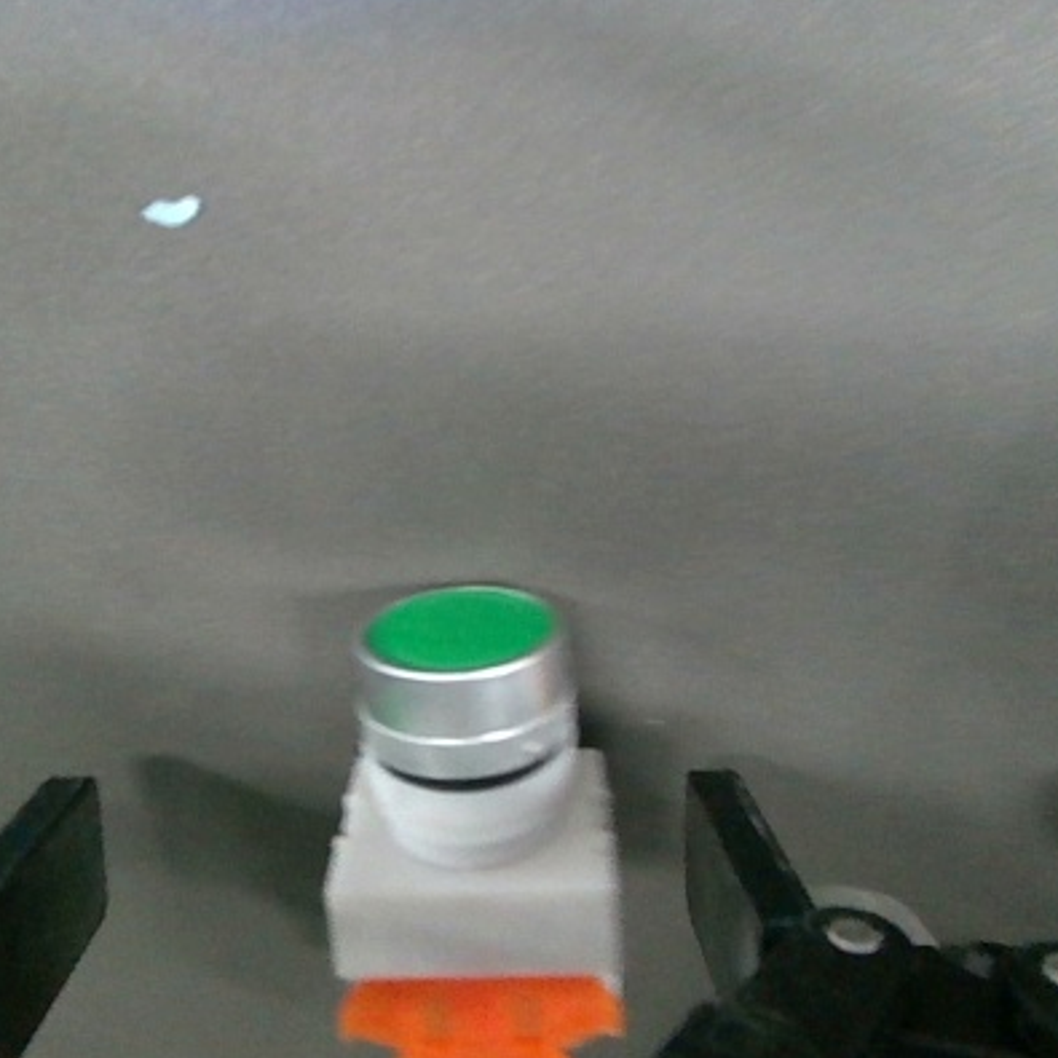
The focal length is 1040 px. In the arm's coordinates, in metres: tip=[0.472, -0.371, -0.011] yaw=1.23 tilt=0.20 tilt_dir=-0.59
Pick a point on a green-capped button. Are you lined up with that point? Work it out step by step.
Green-capped button: pixel (462, 737)
Going straight down, the gripper lands at: (398, 845)
Offset right in the picture ≈ 0.012 m
Offset up in the picture ≈ 0.040 m
Picture right, in the arm's axes = (cos(yaw), sin(yaw)) = (cos(1.23), sin(1.23)) = (0.334, 0.942)
Picture up, in the arm's axes = (-sin(yaw), cos(yaw)) = (-0.942, 0.334)
Move = offset right · picture right + offset up · picture up = 0.012 · (0.334, 0.942) + 0.040 · (-0.942, 0.334) = (-0.034, 0.025) m
Target = tip + move = (0.472, -0.371) + (-0.034, 0.025) = (0.438, -0.346) m
Distance to move = √((-0.034)² + 0.025²) = 0.042 m
Lined up (within 0.02 m)? 0.042 ≥ 0.02, so no
